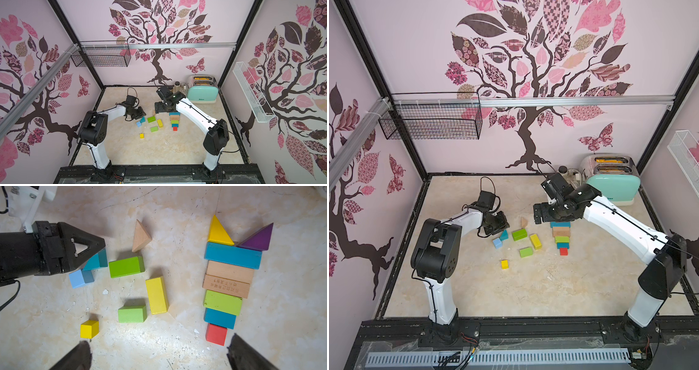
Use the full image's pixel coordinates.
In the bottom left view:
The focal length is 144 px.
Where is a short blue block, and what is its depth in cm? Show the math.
Position in the image: (220, 318)
Edge pixels: (204, 314), (234, 322)
Size in the image = sqrt((234 - 204)^2 + (322 - 314)^2) = 31 px
True size ≈ 5.2 cm
Depth = focal length * true size / size in the image = 144 * 5.2 / 31 = 24.2 cm
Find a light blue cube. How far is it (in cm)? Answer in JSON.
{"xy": [80, 278], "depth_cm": 28.7}
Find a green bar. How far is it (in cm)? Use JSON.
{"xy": [222, 301], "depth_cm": 25.4}
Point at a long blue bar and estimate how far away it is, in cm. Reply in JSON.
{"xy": [232, 255], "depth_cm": 25.0}
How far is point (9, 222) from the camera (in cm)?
35.7
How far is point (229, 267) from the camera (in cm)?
25.2
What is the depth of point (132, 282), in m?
0.30
